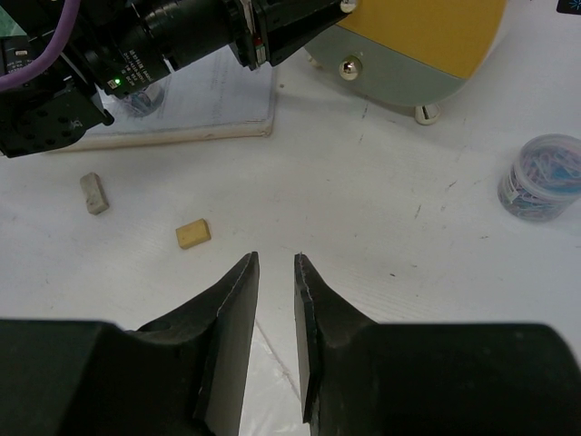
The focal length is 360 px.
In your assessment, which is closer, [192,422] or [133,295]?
[192,422]

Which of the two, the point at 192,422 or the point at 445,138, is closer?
the point at 192,422

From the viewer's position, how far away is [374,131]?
0.392 metres

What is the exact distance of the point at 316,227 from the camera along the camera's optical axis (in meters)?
0.362

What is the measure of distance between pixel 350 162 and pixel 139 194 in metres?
0.249

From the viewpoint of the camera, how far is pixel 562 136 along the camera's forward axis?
11.64 inches

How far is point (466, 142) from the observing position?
36.6 cm

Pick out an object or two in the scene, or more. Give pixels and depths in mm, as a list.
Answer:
- desk (390,219): 350 mm

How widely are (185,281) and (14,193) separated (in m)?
0.287

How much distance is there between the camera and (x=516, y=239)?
320 mm

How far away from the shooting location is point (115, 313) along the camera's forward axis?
368 mm

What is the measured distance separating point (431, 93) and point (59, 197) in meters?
0.445

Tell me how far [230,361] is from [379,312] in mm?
246

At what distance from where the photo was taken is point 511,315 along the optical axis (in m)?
0.298

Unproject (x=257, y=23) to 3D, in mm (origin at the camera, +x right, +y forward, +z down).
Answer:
(-25, 260, -148)

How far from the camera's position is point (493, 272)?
0.313m

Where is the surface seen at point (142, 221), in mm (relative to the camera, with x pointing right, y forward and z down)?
(-169, 406, -2)

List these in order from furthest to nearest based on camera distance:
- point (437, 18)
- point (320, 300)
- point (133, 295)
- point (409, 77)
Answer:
point (133, 295) → point (409, 77) → point (437, 18) → point (320, 300)
